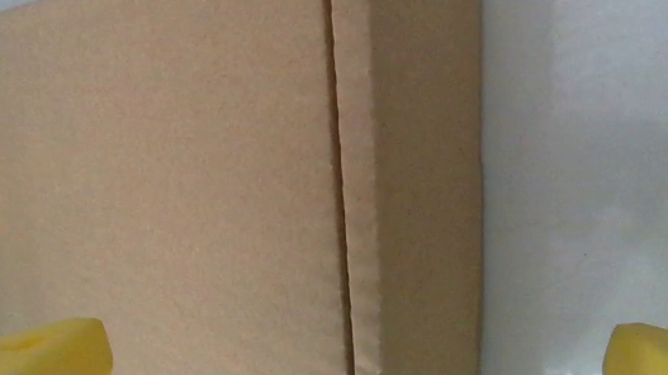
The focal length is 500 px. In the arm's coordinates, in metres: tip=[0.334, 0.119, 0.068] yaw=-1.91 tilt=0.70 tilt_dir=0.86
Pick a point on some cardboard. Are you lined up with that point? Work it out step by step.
Cardboard: pixel (218, 139)
Going straight down, the gripper lands at: (392, 318)
Error right in the image ≈ -0.046 m
Error up in the image ≈ 0.032 m
Image right, in the arm's axes = (cos(yaw), sin(yaw)) = (cos(-1.91), sin(-1.91)) = (-0.333, -0.943)
Image up, in the arm's axes = (-sin(yaw), cos(yaw)) = (0.943, -0.333)
Move = error right * image right + error up * image up = -0.046 * (-0.333, -0.943) + 0.032 * (0.943, -0.333) = (0.045, 0.033) m
New position = tip + move = (0.334, 0.119) + (0.045, 0.033) = (0.379, 0.152) m
Distance to move = sqrt(0.045^2 + 0.033^2) = 0.056 m
Lined up (within 0.02 m)? 0.056 >= 0.02, so no
